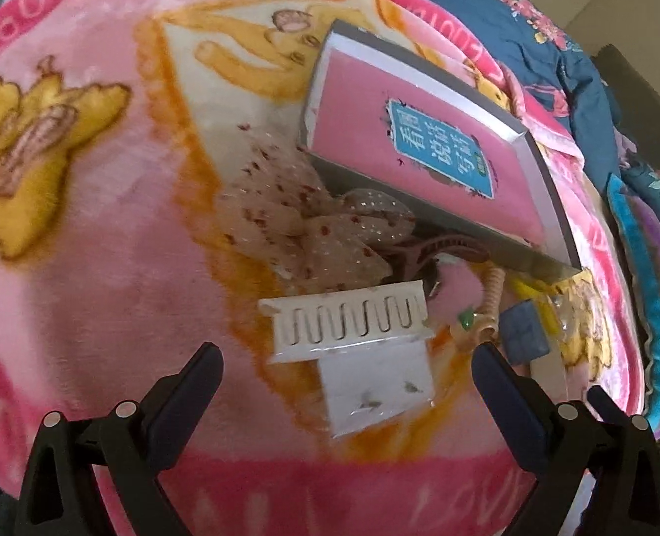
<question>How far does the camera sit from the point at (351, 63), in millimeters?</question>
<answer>Maybe 271 mm.</answer>
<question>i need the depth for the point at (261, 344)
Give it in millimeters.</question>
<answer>138 mm or so.</answer>
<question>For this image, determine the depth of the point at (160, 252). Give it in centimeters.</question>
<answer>It's roughly 13.3 cm from the lens.</answer>
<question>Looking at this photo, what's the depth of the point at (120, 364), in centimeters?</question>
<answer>The camera is 10.5 cm from the point at (120, 364).</answer>
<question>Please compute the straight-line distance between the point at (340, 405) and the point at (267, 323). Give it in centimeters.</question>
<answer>Estimated: 5.1 cm.</answer>
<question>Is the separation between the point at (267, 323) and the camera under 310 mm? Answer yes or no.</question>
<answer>Yes</answer>
